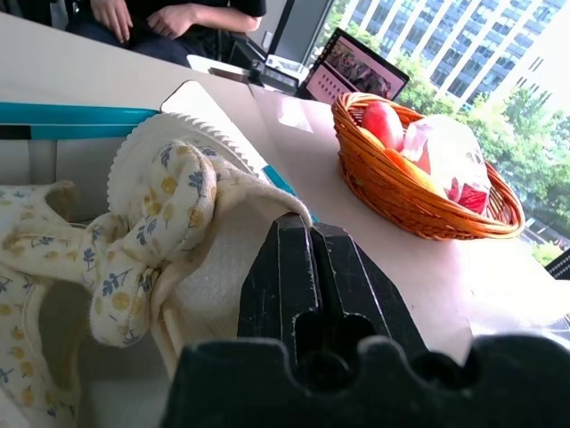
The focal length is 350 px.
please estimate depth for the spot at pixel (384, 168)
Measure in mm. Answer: approx. 334 mm
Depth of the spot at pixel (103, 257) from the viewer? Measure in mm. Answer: approx. 124 mm
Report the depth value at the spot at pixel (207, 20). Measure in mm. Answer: approx. 944 mm
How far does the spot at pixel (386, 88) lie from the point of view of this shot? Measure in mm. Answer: approx. 766 mm
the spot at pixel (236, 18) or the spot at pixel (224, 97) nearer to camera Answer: the spot at pixel (224, 97)
